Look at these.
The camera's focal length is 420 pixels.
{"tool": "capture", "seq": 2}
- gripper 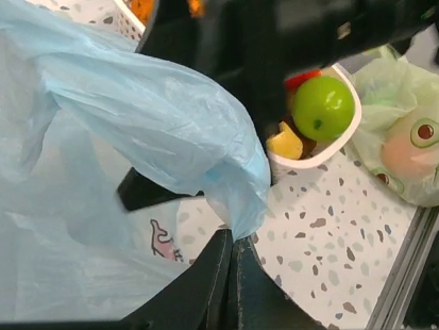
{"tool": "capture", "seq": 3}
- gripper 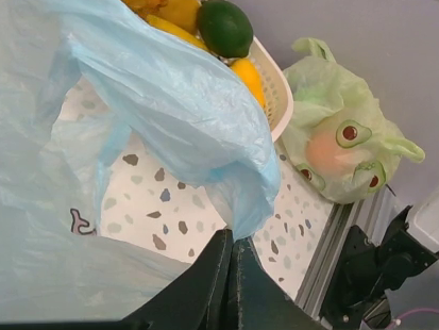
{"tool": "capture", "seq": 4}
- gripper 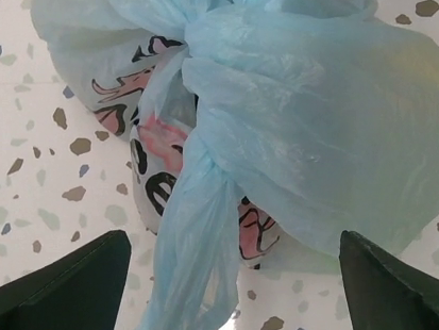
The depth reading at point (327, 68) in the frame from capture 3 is 66.5 cm.
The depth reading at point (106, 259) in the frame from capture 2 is 39.9 cm.
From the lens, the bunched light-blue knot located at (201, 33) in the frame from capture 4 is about 16.1 cm away.
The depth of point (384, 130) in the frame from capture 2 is 63.1 cm.
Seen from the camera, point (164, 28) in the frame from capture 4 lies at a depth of 17.7 cm.
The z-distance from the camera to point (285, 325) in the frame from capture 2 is 7.5 cm.
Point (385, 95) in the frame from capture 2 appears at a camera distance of 63.2 cm.
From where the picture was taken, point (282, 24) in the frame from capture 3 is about 78.5 cm away.
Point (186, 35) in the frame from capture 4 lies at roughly 16.7 cm from the camera.
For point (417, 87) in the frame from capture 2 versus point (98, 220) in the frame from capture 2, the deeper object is point (417, 87) in the frame from capture 2.
